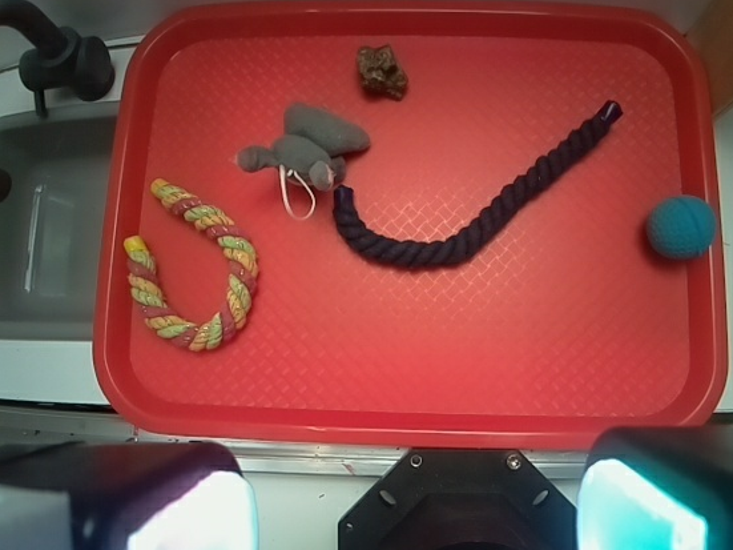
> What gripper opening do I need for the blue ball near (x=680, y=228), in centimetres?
4.0 centimetres
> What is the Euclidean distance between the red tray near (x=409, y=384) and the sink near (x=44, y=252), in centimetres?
27.7 centimetres
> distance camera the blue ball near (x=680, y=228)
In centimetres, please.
25.5 centimetres
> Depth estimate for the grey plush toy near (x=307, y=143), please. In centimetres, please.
26.4 centimetres
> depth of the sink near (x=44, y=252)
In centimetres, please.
29.7 centimetres
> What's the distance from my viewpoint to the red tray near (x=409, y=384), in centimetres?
28.1 centimetres
